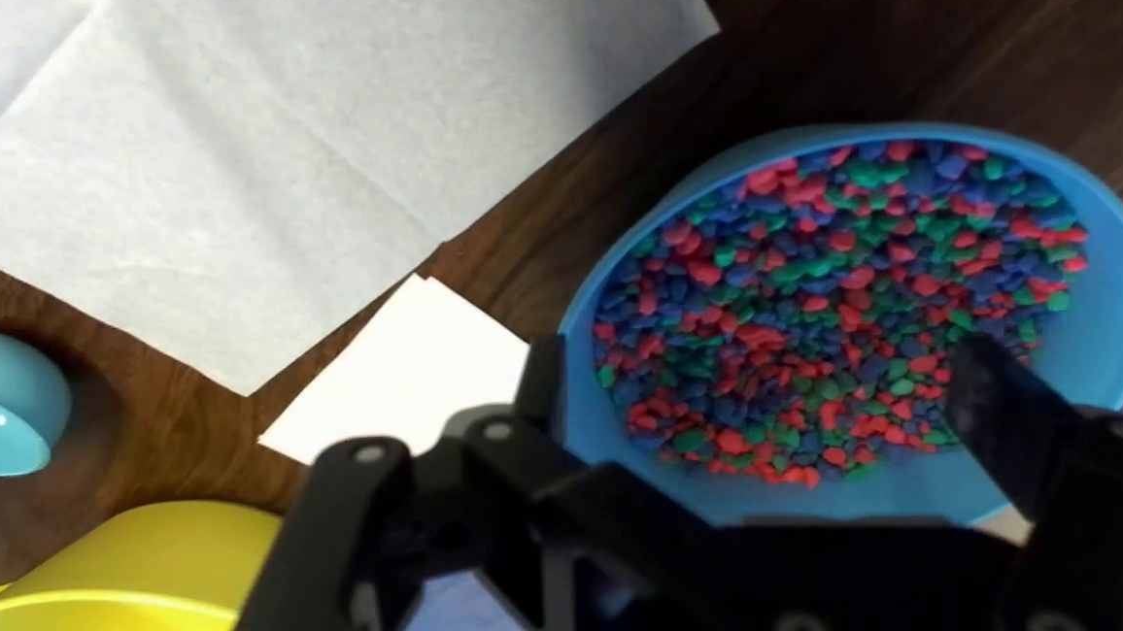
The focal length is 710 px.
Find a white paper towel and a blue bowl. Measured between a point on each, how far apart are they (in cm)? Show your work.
White paper towel: pixel (311, 88), depth ≈ 21.6 cm
Blue bowl: pixel (30, 384), depth ≈ 25.4 cm
Difference across the image ≈ 15.0 cm
Depth difference = 25.4 − 21.6 = 3.8 cm
Straight-line distance = √(difference across the image² + depth difference²) = √(15.0² + 3.8²) = 15.5 cm
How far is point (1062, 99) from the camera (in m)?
0.228
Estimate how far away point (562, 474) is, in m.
0.099
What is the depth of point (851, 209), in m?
0.194
